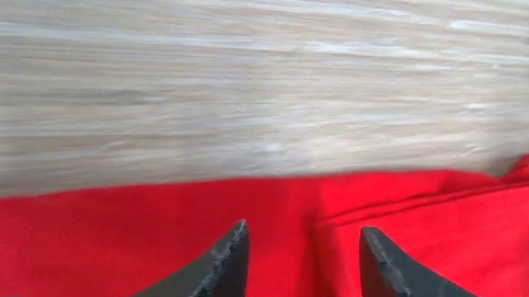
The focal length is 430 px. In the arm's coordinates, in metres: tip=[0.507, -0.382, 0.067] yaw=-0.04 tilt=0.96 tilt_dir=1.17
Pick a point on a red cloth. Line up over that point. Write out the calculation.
Red cloth: pixel (519, 237)
Where the gripper would land: (269, 227)
Error right in the picture ≈ 0.144 m
Error up in the picture ≈ -0.010 m
Picture right, in the arm's axes = (cos(yaw), sin(yaw)) = (cos(-0.04), sin(-0.04)) = (0.999, -0.040)
Picture up, in the arm's axes = (-sin(yaw), cos(yaw)) = (0.040, 0.999)
Move = error right * picture right + error up * picture up = 0.144 * (0.999, -0.040) + (-0.010) * (0.040, 0.999) = (0.143, -0.016) m
New position = tip + move = (0.507, -0.382) + (0.143, -0.016) = (0.650, -0.398) m
Length of the move = sqrt(0.143^2 + (-0.016)^2) = 0.144 m
Lined up before moving (within 0.02 m)? 0.144 >= 0.02, so no
